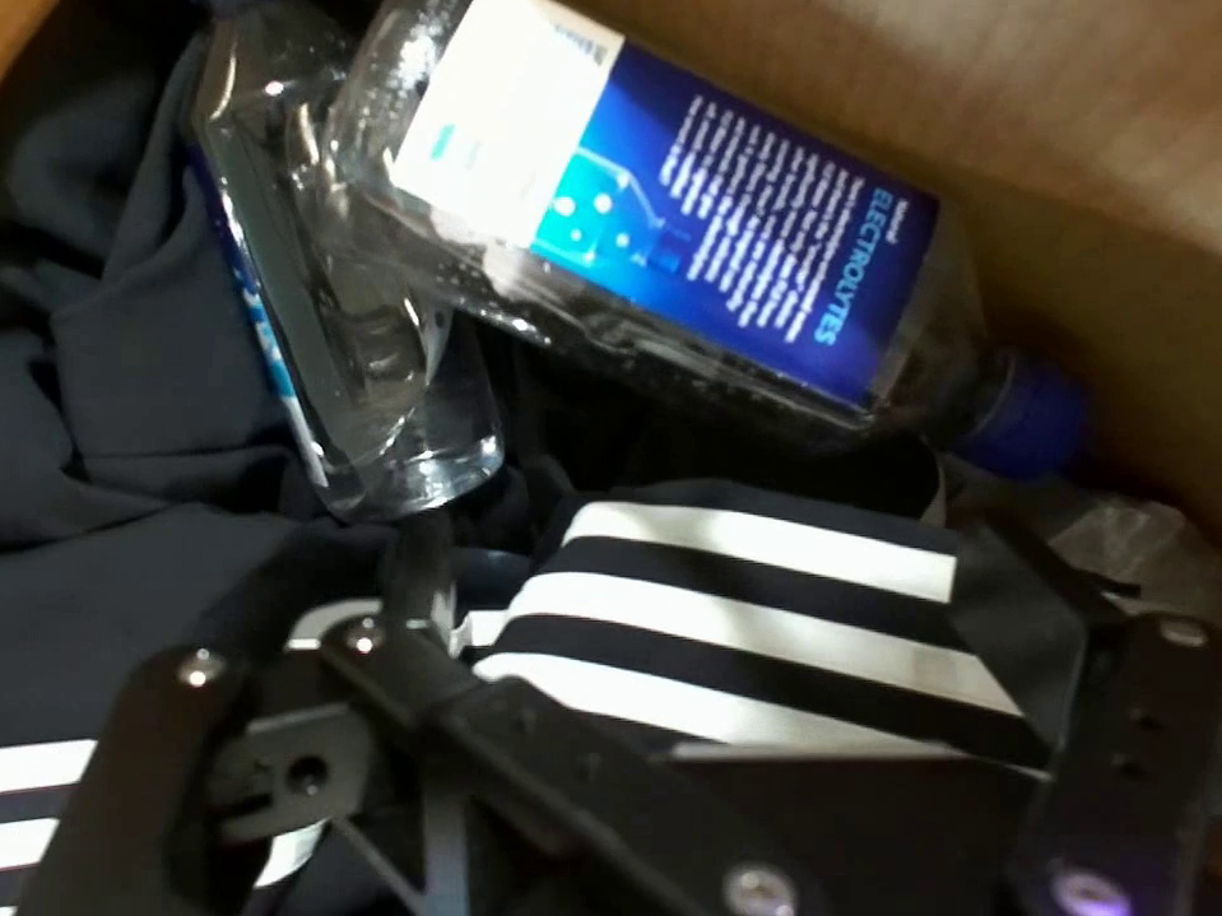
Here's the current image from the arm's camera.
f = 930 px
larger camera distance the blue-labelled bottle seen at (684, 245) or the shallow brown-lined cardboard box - The blue-labelled bottle
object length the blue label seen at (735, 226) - 0.072 m
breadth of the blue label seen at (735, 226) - 0.047 m
